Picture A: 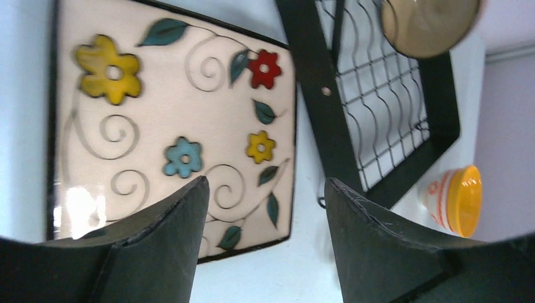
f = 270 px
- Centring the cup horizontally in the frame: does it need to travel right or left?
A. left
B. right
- A.
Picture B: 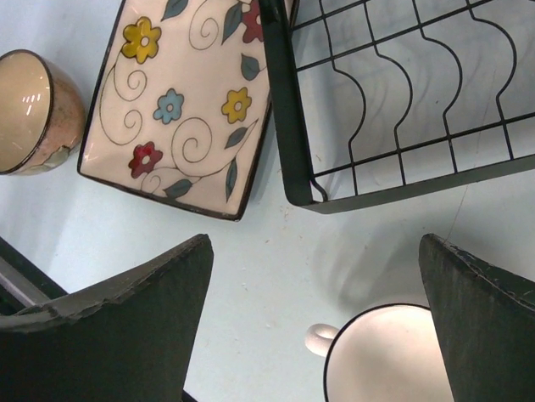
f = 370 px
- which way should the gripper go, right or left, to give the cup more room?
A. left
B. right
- B.
